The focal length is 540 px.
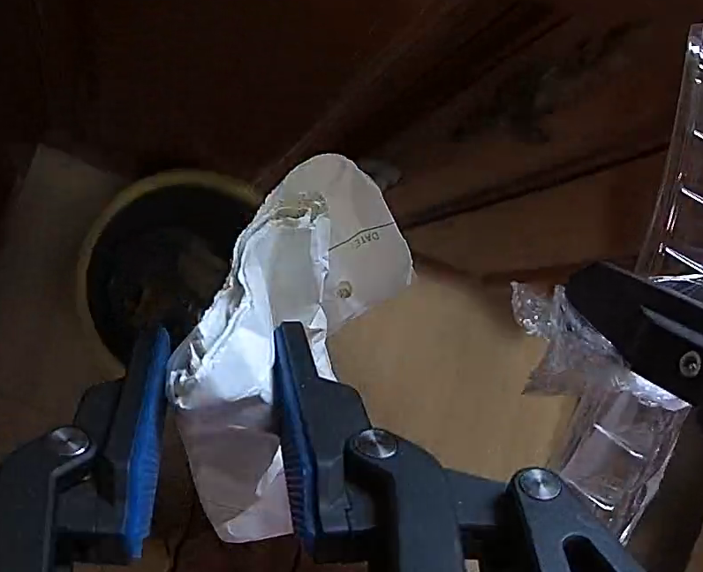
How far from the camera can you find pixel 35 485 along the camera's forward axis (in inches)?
2.46

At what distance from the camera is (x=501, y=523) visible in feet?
0.250

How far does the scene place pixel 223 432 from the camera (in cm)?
11.4

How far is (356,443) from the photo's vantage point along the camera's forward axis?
3.22 inches

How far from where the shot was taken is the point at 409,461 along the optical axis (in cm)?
7.8

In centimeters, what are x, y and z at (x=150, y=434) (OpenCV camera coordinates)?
(-3.3, 2.7, 8.8)

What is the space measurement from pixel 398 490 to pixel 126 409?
47 millimetres

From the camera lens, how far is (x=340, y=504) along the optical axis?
2.98 inches

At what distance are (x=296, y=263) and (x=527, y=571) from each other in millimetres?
90

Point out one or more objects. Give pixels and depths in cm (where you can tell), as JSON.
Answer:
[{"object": "beige floor", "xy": [462, 364]}, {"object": "crumpled white paper wrapper", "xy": [285, 278], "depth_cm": 13.1}, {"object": "round trash bin", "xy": [156, 260]}]

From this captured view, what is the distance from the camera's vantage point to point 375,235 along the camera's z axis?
0.157 m

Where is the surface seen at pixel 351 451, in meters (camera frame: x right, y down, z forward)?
(0.001, 0.025, 0.081)

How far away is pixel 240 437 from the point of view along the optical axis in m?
0.115
